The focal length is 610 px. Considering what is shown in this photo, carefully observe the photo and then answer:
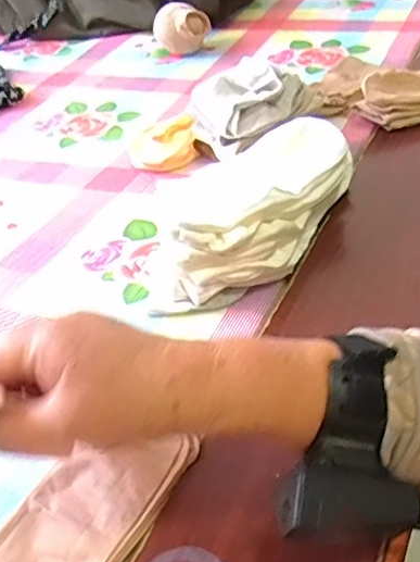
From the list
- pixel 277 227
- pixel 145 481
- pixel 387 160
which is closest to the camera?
pixel 145 481

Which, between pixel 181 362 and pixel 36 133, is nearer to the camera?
pixel 181 362

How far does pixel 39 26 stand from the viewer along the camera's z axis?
42.90 inches

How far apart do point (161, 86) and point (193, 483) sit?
68.5 centimetres

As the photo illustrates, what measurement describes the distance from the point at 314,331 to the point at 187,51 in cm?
63.6

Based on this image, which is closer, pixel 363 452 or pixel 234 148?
pixel 363 452

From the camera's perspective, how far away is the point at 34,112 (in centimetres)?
88.0

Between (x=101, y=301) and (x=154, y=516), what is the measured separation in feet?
0.733

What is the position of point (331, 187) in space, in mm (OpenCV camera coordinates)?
(109, -82, 538)

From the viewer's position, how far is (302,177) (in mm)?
531

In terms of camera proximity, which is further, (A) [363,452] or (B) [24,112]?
(B) [24,112]

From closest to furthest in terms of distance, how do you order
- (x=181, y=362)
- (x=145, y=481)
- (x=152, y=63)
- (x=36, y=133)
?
(x=181, y=362)
(x=145, y=481)
(x=36, y=133)
(x=152, y=63)

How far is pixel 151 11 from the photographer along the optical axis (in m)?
1.011

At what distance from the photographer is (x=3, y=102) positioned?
907 mm

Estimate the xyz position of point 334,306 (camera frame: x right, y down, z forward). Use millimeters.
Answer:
(98, 20, 469)

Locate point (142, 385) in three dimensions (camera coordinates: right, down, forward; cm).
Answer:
(-3.0, 4.7, 27.8)

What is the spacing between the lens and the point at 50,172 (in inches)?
29.25

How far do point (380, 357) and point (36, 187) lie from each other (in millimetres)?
532

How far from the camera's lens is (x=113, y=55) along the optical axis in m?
1.013

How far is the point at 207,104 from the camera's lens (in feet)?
2.150

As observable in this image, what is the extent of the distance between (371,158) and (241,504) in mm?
429

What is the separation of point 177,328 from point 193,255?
0.059 metres

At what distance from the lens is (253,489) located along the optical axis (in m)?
0.358
